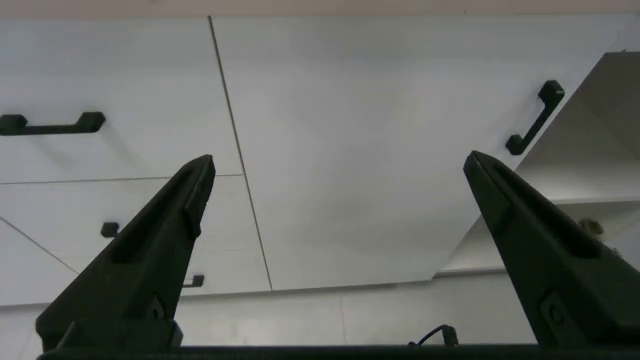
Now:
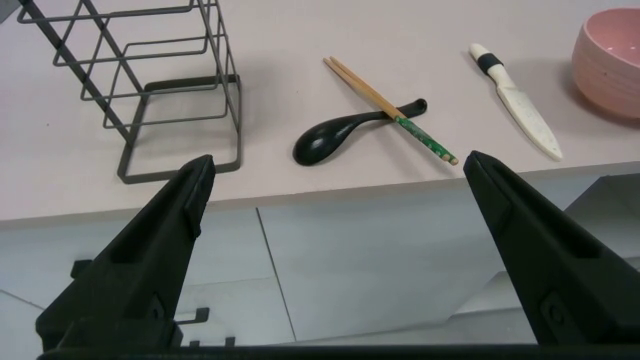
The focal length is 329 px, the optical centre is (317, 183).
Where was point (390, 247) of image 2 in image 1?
[372, 125]
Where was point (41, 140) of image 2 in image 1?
out of view
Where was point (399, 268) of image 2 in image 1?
[382, 169]
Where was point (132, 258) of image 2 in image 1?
on the gripper
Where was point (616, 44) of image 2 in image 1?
out of view
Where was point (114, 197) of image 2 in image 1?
out of view
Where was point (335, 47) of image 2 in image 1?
out of view
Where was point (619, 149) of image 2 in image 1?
out of view
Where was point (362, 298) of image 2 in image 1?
[342, 220]
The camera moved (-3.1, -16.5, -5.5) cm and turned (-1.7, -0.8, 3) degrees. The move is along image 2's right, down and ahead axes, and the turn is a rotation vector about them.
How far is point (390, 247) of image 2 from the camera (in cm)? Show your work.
Match in image 1: (372, 125)
Lens distortion: small
Corrected for the turn = (372, 125) rotated by (1.7, 0.8, -3) degrees = (374, 112)
Shift in y = 112 - 247 = -135 px
Pixels from centre = 112 - 183 = -71 px
Depth = (focal length × move down - pixels from centre × move ahead) / shift = (329 × (-16.5) - (-71) × (-5.5)) / (-135) = (-5428.5 - 390.5) / (-135) = -5819 / (-135) = 43.1 cm
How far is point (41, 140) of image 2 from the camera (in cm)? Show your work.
Match in image 1: out of view, so can't triangulate
Depth by eye ≈ 34.7 cm
